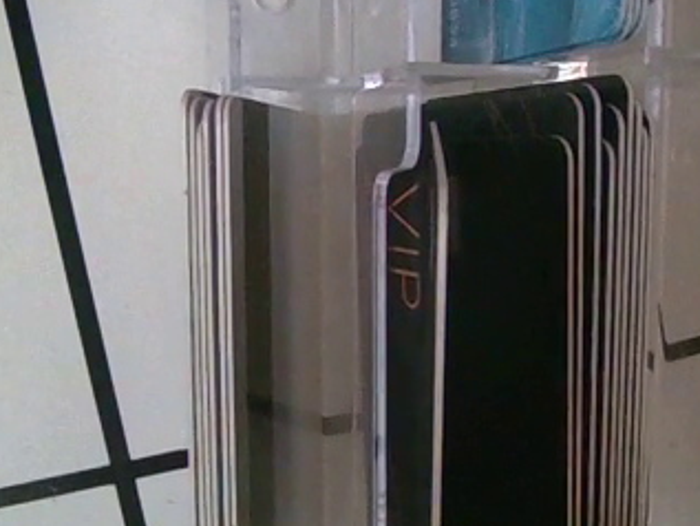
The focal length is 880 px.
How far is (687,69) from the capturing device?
0.573 ft

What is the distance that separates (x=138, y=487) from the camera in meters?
0.175

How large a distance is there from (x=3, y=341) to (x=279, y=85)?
0.234 ft

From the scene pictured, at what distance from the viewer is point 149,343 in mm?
172

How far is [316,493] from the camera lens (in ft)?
0.574

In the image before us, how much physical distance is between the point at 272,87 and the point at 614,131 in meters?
0.086

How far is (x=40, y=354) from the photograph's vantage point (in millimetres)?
171

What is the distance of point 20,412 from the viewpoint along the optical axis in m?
0.171

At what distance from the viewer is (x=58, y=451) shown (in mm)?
173

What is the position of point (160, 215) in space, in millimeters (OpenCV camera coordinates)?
(-36, -9, 169)

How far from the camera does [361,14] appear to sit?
0.550ft

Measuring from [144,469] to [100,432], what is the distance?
0.037 ft

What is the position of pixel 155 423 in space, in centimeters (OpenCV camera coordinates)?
(-3.8, 3.1, 17.4)

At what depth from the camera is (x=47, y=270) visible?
16.9 cm

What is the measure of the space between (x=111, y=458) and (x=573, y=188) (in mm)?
116

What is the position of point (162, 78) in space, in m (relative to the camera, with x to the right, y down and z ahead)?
(-0.035, -0.035, 0.166)

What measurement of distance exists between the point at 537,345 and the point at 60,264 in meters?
0.106

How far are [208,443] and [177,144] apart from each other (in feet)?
0.190
